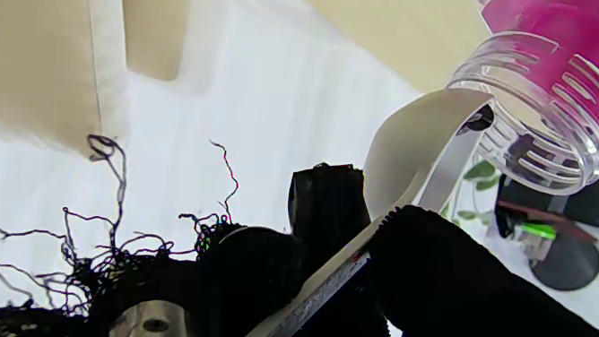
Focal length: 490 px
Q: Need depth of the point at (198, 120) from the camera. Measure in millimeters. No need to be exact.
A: about 563 millimeters
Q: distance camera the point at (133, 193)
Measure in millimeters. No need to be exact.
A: about 507 millimeters
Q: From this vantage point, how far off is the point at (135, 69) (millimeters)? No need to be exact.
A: about 495 millimeters
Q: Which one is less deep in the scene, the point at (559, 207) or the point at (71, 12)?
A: the point at (71, 12)
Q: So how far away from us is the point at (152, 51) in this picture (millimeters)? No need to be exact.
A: about 509 millimeters
